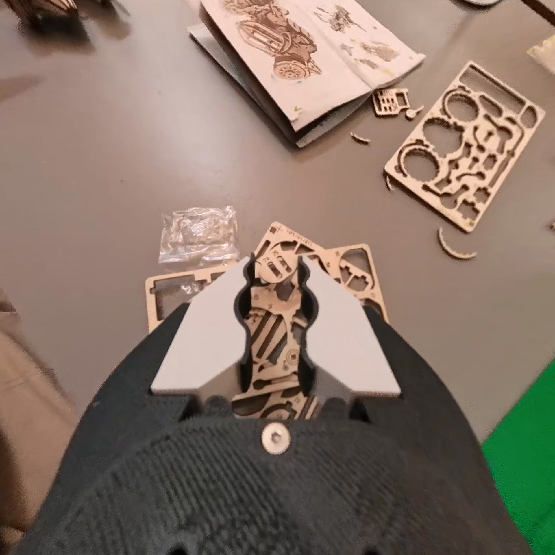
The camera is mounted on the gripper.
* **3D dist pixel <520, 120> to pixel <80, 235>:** 40 centimetres
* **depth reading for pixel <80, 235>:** 17 centimetres
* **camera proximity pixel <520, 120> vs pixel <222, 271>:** pixel <222, 271>
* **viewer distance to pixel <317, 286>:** 10 centimetres
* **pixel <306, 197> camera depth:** 19 centimetres
